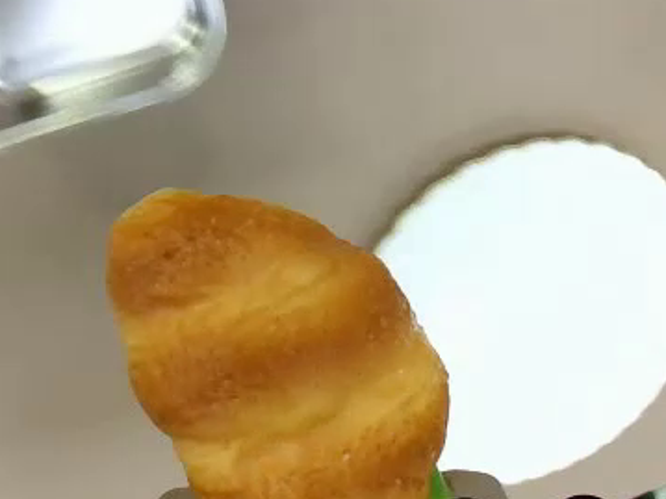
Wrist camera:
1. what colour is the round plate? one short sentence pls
The plate is white.
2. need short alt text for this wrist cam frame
Croissant held near a white plate
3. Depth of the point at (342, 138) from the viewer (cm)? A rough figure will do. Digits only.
32
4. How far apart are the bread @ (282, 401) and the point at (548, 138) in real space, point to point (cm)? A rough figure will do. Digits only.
28
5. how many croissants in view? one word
One
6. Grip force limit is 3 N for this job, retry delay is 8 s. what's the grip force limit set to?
3 N
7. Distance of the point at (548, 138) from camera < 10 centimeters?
No
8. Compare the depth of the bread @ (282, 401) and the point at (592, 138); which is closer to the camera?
bread @ (282, 401)
